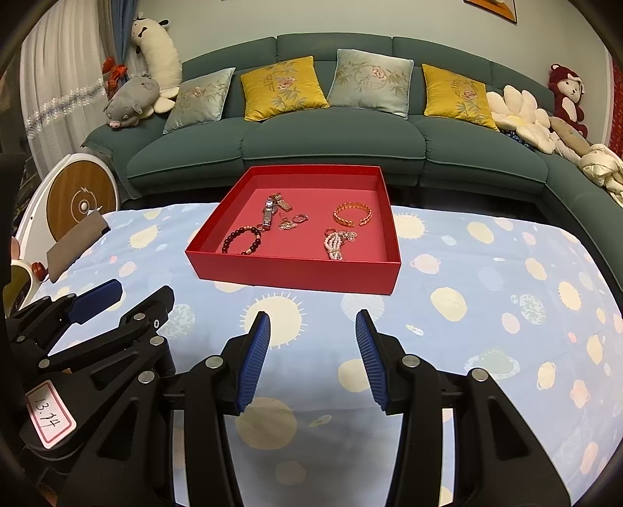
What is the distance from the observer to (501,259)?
0.897 feet

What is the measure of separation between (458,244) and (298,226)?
0.783 feet

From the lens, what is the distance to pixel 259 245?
327 millimetres

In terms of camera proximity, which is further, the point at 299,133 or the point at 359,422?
the point at 299,133

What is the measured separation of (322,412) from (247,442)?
0.070 metres

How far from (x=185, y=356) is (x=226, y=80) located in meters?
1.415

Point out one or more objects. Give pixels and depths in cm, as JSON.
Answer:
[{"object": "red box", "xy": [296, 279], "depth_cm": 25.5}]

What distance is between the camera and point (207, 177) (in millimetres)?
930

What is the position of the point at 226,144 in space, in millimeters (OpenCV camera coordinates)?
(-343, -436, 849)

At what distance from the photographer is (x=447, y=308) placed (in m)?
0.231

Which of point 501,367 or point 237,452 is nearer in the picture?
point 237,452

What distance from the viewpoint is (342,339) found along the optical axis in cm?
21.9

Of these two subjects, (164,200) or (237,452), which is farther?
(164,200)

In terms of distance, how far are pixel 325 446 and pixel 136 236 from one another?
0.448 m

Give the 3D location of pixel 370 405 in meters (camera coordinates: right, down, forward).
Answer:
(0.049, 0.128, 0.168)

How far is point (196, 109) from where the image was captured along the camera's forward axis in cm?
103.2

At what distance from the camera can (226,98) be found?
3.652 ft

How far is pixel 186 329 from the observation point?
232mm
